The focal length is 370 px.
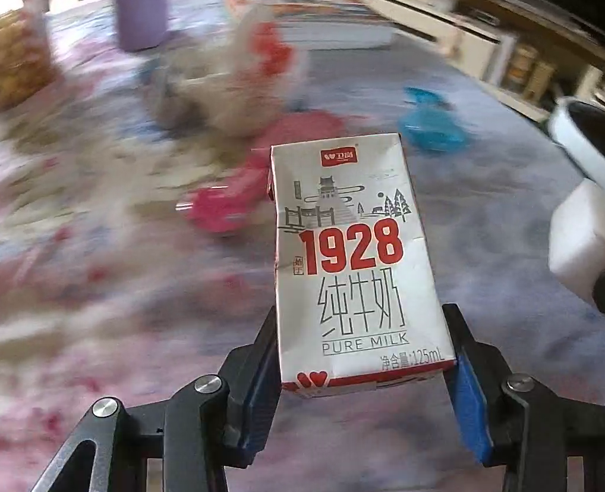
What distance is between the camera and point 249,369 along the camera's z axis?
0.290 ft

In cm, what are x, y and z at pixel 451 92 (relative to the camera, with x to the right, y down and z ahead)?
(13.0, -13.7, 29.3)

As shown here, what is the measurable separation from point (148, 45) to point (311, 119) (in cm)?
22.4

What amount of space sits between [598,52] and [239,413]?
148.2 centimetres

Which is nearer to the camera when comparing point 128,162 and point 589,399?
point 589,399

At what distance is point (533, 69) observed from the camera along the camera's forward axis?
3.560 feet

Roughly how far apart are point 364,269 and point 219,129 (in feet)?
0.528

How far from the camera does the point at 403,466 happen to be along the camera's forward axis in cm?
11.9

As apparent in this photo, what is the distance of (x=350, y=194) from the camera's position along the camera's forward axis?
0.119m

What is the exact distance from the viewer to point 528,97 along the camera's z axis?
3.790ft

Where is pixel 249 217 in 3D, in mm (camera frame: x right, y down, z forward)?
(-26, -14, 182)

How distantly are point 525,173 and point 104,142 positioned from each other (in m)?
0.290

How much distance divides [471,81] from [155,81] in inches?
11.32

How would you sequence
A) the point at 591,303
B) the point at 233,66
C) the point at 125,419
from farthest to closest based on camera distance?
1. the point at 233,66
2. the point at 591,303
3. the point at 125,419

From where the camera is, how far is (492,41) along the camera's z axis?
1.075 metres

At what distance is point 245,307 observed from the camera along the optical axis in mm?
155

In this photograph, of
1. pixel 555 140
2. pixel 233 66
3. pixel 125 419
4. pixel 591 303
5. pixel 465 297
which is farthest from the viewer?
pixel 555 140

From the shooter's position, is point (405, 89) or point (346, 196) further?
point (405, 89)

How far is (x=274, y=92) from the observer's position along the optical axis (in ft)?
0.678

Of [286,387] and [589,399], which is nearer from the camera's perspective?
[286,387]

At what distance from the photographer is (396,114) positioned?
0.851 feet

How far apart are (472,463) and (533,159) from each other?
0.222 meters

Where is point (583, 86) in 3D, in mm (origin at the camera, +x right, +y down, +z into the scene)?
(1023, -594, 995)
